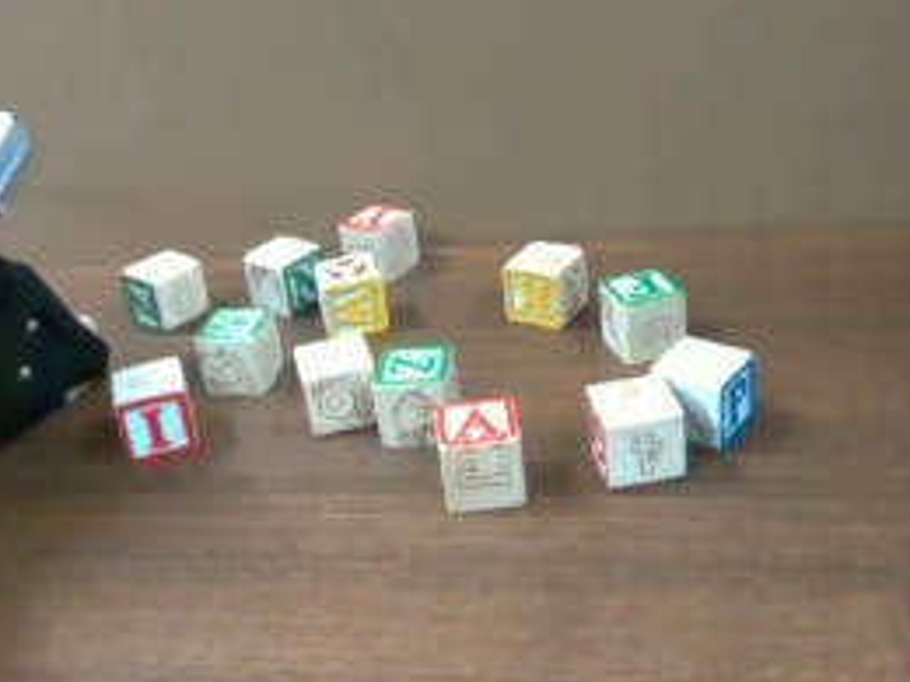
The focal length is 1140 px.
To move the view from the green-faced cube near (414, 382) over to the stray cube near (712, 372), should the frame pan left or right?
right
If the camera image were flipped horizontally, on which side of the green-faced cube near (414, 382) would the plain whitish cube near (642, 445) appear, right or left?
left
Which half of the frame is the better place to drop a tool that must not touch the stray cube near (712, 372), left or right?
left
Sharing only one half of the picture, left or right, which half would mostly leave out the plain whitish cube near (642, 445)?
left
